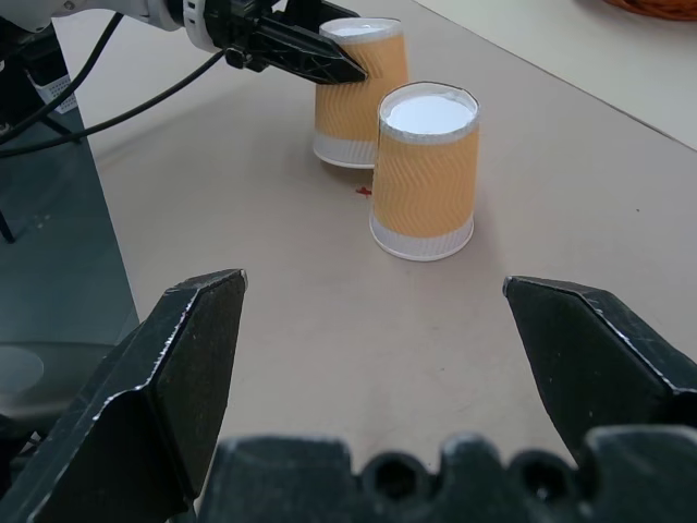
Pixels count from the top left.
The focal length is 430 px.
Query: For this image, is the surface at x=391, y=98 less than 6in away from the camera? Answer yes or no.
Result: no
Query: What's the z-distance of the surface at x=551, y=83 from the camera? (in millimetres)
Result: 380mm
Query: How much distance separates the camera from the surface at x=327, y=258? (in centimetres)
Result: 27.7cm
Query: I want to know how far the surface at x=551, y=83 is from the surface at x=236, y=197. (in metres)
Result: 0.289m
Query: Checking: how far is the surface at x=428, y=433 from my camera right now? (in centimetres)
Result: 20.4cm
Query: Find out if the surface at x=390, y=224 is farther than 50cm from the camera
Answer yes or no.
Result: no
